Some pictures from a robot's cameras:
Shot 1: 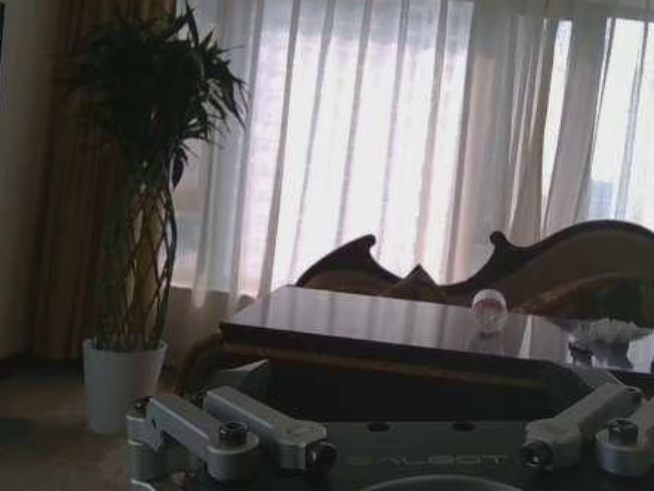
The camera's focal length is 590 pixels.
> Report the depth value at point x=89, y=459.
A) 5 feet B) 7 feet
B)
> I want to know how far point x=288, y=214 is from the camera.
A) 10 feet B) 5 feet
A)
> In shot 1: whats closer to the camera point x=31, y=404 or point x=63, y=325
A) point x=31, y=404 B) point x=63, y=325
A)
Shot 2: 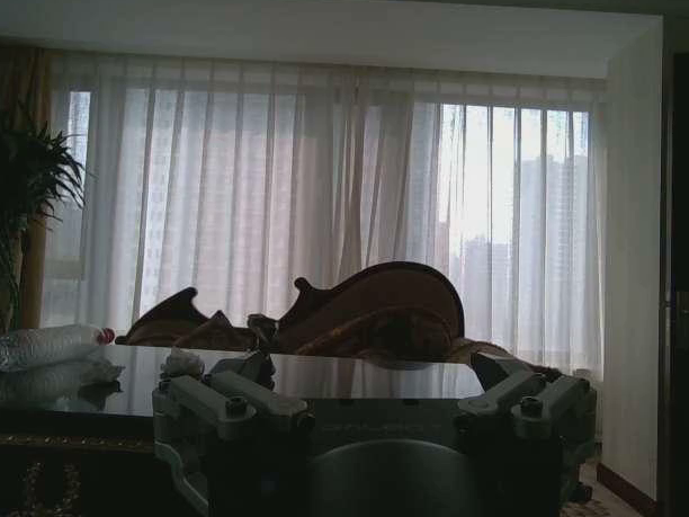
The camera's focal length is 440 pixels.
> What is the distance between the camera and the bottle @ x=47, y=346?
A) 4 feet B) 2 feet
B)
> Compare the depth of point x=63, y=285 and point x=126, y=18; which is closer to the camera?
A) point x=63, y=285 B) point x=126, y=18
B)
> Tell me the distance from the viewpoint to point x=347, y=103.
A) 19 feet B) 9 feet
B)
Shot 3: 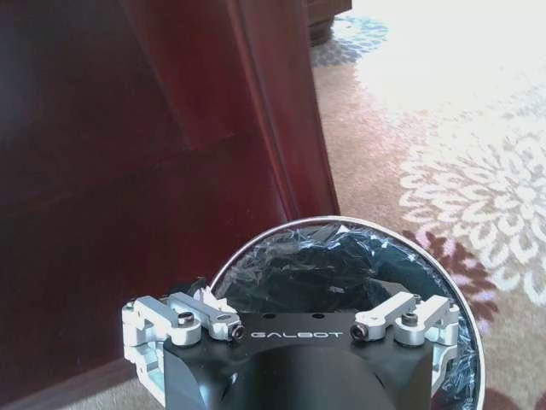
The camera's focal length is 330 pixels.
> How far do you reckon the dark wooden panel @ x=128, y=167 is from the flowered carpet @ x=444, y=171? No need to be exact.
2 feet
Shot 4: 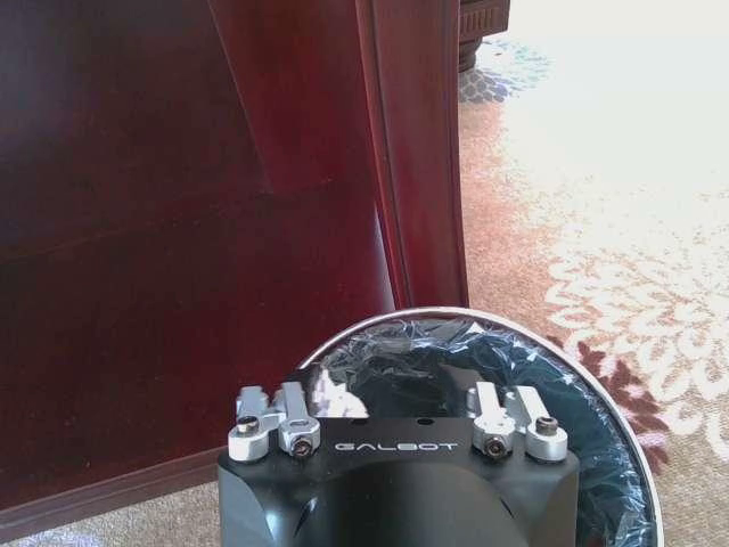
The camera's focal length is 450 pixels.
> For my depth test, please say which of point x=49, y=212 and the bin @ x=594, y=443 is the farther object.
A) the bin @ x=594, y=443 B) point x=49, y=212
B)
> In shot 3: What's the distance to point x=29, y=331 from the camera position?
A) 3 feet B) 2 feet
B)
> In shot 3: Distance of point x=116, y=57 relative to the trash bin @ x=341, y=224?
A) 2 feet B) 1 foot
A)
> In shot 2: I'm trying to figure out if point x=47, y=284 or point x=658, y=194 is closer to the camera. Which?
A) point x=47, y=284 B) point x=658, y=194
B)
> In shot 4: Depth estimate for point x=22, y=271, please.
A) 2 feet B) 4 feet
A)
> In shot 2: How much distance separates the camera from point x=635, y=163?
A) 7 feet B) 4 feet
A)
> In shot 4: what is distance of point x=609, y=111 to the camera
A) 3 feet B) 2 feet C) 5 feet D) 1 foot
A)
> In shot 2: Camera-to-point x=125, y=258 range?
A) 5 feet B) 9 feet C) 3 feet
B)
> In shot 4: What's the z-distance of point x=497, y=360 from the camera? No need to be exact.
1 foot
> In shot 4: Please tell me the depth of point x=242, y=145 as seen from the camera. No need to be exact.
2 feet
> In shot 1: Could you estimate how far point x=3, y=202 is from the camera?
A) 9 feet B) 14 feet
A)
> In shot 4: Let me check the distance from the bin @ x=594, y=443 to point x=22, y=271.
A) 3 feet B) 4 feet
A)
